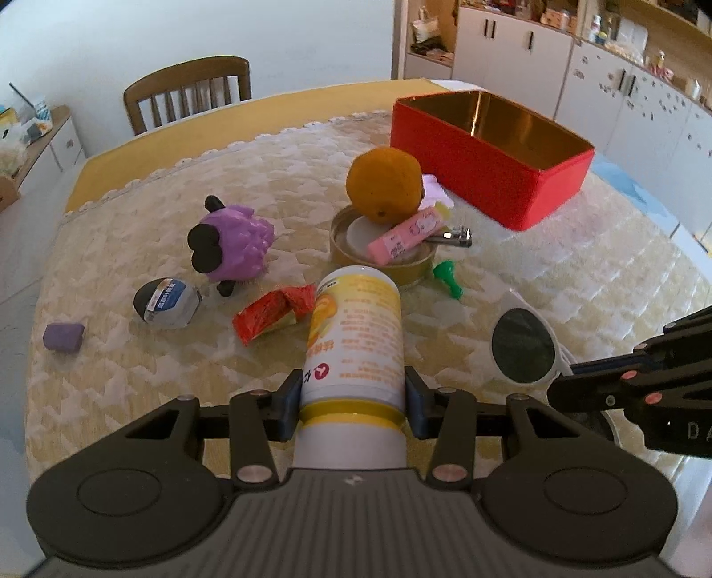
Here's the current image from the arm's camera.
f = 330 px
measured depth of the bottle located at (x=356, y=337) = 5.3 inches.
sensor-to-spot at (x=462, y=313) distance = 8.4 inches.
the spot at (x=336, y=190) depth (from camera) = 11.8 inches.
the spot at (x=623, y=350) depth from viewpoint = 7.5 inches.
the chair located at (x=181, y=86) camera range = 32.7 inches.
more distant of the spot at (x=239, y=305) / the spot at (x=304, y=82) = The spot at (x=304, y=82).
